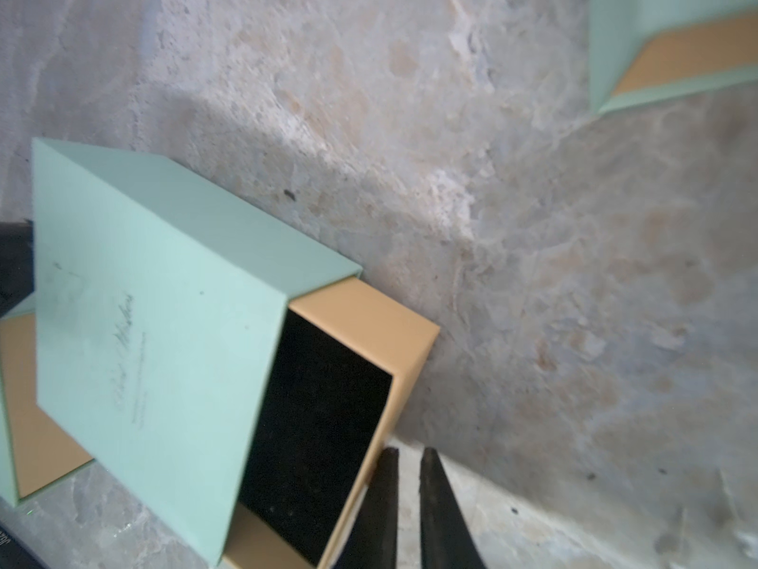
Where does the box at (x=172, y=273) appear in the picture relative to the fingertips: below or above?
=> Above.
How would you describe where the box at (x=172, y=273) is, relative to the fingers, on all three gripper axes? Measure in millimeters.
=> Left: 63 mm, up: 53 mm, forward: 12 mm.
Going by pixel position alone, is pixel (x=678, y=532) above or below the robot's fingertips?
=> Below.
